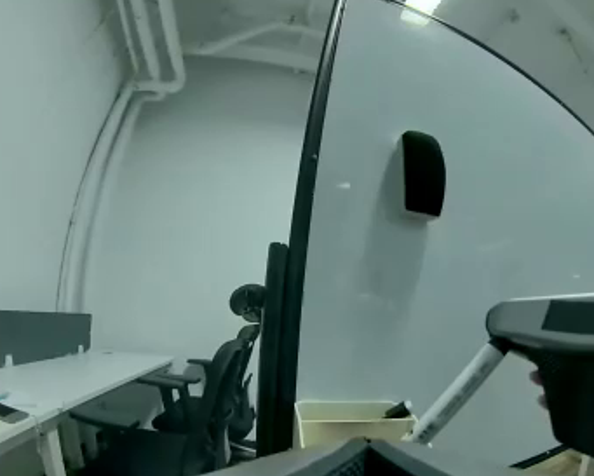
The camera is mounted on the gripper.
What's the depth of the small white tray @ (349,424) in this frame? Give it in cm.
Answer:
19.8
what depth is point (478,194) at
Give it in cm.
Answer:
34.6
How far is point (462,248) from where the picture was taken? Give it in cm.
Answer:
31.6
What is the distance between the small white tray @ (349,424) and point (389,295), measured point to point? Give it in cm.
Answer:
15.3
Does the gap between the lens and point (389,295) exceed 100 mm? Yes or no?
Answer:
yes
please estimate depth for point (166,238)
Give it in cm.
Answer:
201.4
